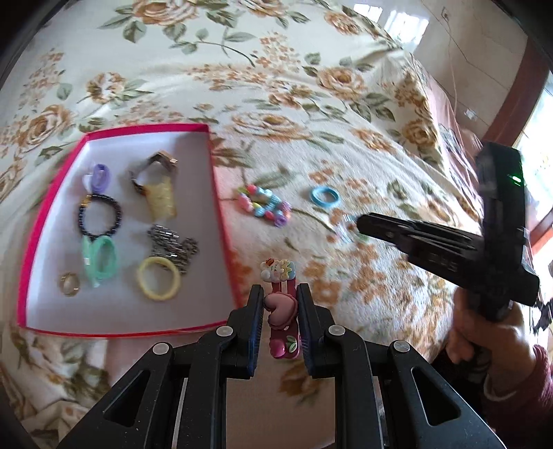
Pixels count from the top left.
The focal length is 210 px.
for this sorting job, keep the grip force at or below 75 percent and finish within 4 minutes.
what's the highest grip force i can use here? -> you can use up to 75 percent grip force.
What distance is the pink-rimmed box located at x=198, y=207 from the camera at (centimetres)? -> About 21.0 centimetres.
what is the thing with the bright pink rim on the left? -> it's a shallow open box or tray with small ring-shaped items in it.
If I'm looking through this camera, how far away is the spot located at x=280, y=311 (centimetres)? -> Somewhere near 11.0 centimetres.
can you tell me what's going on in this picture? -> a gripper holds a small pinkish object over a flower-patterned cloth, with a tray of small loops on the left and a hand holding another black gripper on the right.
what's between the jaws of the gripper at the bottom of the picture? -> a small pinkish object
